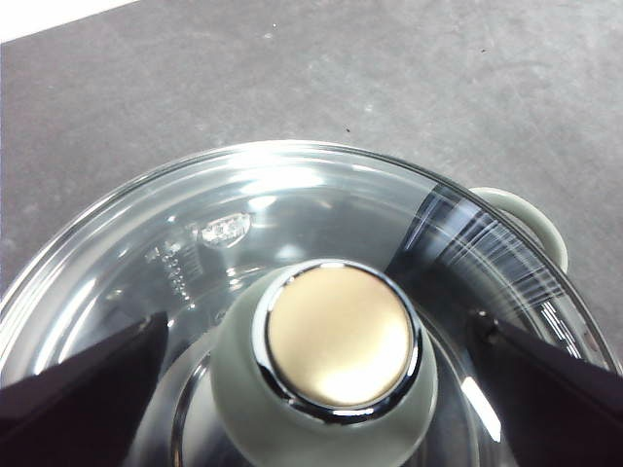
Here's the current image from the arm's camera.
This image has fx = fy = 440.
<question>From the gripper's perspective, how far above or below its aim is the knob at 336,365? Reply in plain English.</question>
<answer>Just 3 millimeters down.</answer>
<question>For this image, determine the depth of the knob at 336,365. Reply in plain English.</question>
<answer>Close to 119 millimeters.</answer>
